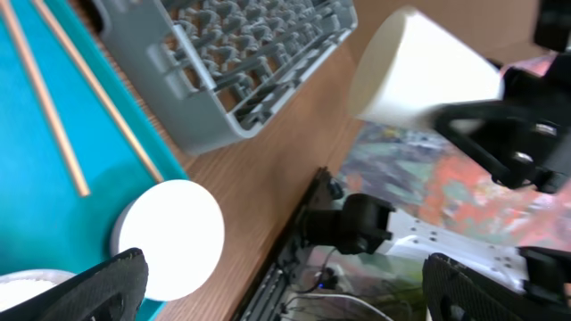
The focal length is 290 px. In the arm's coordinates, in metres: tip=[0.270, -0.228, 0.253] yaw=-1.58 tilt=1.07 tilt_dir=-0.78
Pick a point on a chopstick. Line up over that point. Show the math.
Chopstick: pixel (38, 80)
Spot straight below the gripper: (52, 238)
Error right in the image ≈ -0.033 m
Error up in the image ≈ 0.137 m
Image right, in the arm's axes = (cos(yaw), sin(yaw)) = (cos(-1.58), sin(-1.58)) = (-0.009, -1.000)
Image up, in the arm's axes = (-sin(yaw), cos(yaw)) = (1.000, -0.009)
Move = error right * image right + error up * image up = -0.033 * (-0.009, -1.000) + 0.137 * (1.000, -0.009) = (0.137, 0.032) m
Goal = tip + move = (0.270, -0.228) + (0.137, 0.032) = (0.407, -0.196) m
Length of the move = sqrt(0.137^2 + 0.032^2) = 0.141 m
Lined up already (within 0.02 m)? 0.141 >= 0.02, so no
